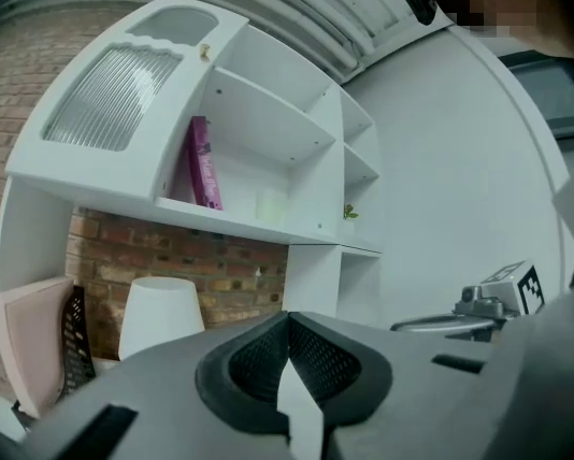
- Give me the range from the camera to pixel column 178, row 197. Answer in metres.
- The camera is 0.396 metres from pixel column 178, row 197.
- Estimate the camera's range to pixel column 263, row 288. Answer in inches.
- Estimated at 24.1 inches.
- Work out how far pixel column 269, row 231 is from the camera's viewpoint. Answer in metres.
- 0.330 metres from the camera.
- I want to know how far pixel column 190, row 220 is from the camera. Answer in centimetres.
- 29.5 centimetres from the camera.
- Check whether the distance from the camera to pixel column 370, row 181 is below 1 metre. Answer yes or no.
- yes
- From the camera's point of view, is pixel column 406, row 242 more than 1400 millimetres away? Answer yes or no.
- no
